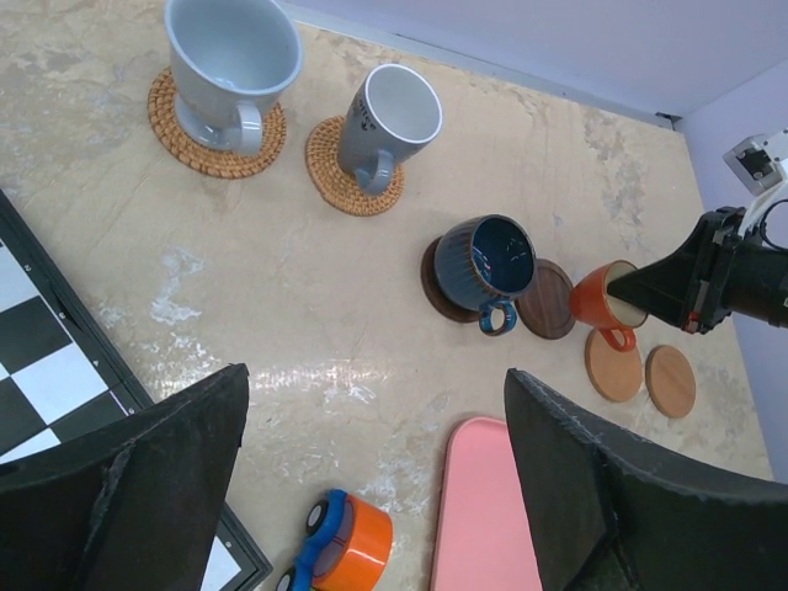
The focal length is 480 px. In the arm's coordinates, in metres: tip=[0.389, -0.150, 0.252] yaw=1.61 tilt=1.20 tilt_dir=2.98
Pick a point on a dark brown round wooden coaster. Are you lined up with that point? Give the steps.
Dark brown round wooden coaster: at (438, 301)
Going straight down, the gripper lands at: (238, 422)
Gap right in the image: about 0.169 m
Gap up in the image: about 0.114 m
Image right, in the arm's axes = (cos(yaw), sin(yaw)) = (cos(1.61), sin(1.61)) = (-0.039, 0.999)
Image up, in the arm's axes = (-sin(yaw), cos(yaw)) = (-0.999, -0.039)
Move = gap right * image right + gap up * image up = 0.169 * (-0.039, 0.999) + 0.114 * (-0.999, -0.039) = (-0.120, 0.164) m
Goal = tip + move = (0.389, -0.150) + (-0.120, 0.164) = (0.269, 0.014) m
Distance to move = sqrt((-0.120)^2 + 0.164^2) = 0.203 m
Lined up (within 0.02 m)? 0.203 >= 0.02, so no
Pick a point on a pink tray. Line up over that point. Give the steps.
Pink tray: at (483, 547)
Going straight down, the gripper lands at: (238, 422)
Gap right in the image: about 0.217 m
Gap up in the image: about -0.102 m
Image right, in the arm's axes = (cos(yaw), sin(yaw)) = (cos(1.61), sin(1.61)) = (-0.039, 0.999)
Image up, in the arm's axes = (-sin(yaw), cos(yaw)) = (-0.999, -0.039)
Move = gap right * image right + gap up * image up = 0.217 * (-0.039, 0.999) + (-0.102) * (-0.999, -0.039) = (0.093, 0.221) m
Goal = tip + move = (0.389, -0.150) + (0.093, 0.221) = (0.482, 0.071) m
Distance to move = sqrt(0.093^2 + 0.221^2) = 0.240 m
Lined up before the move (within 0.02 m)? 0.240 >= 0.02, so no
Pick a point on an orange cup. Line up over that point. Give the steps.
Orange cup: at (592, 307)
Going straight down, the gripper lands at: (238, 422)
Gap right in the image: about 0.308 m
Gap up in the image: about 0.112 m
Image right, in the arm's axes = (cos(yaw), sin(yaw)) = (cos(1.61), sin(1.61)) = (-0.039, 0.999)
Image up, in the arm's axes = (-sin(yaw), cos(yaw)) = (-0.999, -0.039)
Move = gap right * image right + gap up * image up = 0.308 * (-0.039, 0.999) + 0.112 * (-0.999, -0.039) = (-0.124, 0.303) m
Goal = tip + move = (0.389, -0.150) + (-0.124, 0.303) = (0.265, 0.153) m
Distance to move = sqrt((-0.124)^2 + 0.303^2) = 0.327 m
Lined up before the move (within 0.02 m)? 0.327 >= 0.02, so no
